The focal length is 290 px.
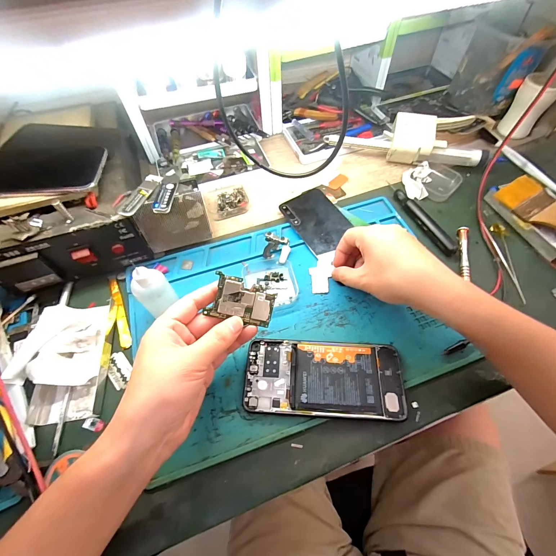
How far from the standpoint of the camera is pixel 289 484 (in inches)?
10.03

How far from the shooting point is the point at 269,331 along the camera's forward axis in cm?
32.9

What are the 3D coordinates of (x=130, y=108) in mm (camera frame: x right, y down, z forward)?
(-211, -244, 412)

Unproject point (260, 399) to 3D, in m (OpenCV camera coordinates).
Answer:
(-0.018, 0.121, 0.287)

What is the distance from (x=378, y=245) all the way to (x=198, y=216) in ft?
0.723

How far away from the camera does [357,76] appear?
0.550m

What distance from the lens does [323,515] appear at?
437mm

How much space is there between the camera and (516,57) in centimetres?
43.7

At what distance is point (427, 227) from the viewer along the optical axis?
394 millimetres

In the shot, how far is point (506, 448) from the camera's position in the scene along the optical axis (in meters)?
0.906

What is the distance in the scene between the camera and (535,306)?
1.102 ft

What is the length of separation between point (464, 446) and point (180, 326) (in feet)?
1.665

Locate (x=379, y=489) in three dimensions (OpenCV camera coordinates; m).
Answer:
(0.182, 0.382, 0.519)

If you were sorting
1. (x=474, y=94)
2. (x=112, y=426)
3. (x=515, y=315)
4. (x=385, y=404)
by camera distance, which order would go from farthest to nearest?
(x=474, y=94)
(x=385, y=404)
(x=515, y=315)
(x=112, y=426)

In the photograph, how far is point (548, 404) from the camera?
23.6 cm

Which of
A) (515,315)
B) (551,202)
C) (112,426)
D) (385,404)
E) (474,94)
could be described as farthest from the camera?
(474,94)

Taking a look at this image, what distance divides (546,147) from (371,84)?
0.312 metres

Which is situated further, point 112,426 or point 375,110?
point 375,110

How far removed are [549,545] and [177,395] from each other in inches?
48.13

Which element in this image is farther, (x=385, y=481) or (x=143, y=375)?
(x=385, y=481)

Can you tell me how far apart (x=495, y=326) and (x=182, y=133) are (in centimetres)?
56.3

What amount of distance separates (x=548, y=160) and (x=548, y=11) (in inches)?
8.71
